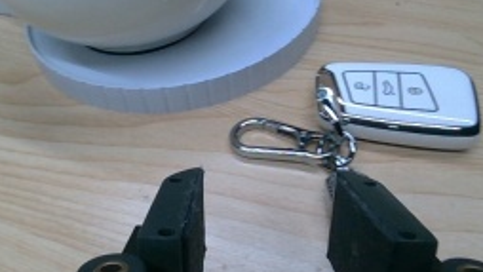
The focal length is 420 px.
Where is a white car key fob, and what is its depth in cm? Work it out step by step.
Pixel: (402, 103)
Endpoints: (321, 101), (478, 109)
Apparent span = sqrt((478 - 321)^2 + (109 - 101)^2) = 157 px
True span: about 6.3 cm
Distance from the camera = focal length * true span / apparent span = 420 * 6.3 / 157 = 16.9 cm
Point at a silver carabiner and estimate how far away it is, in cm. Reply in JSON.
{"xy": [318, 147], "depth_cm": 17.3}
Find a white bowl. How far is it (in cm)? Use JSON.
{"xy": [118, 6], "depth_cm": 16.1}
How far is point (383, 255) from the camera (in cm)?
7.5
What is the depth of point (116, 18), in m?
0.166
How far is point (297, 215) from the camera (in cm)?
16.0
